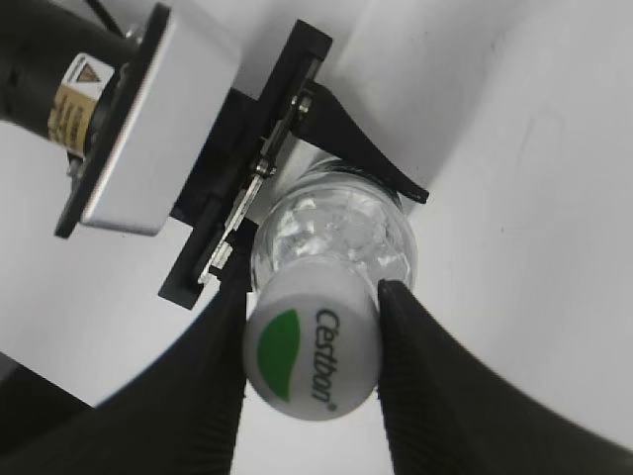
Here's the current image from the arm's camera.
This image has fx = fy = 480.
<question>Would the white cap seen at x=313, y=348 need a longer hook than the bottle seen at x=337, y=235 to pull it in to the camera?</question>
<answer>no</answer>
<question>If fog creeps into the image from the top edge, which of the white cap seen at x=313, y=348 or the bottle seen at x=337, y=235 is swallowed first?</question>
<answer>the bottle</answer>
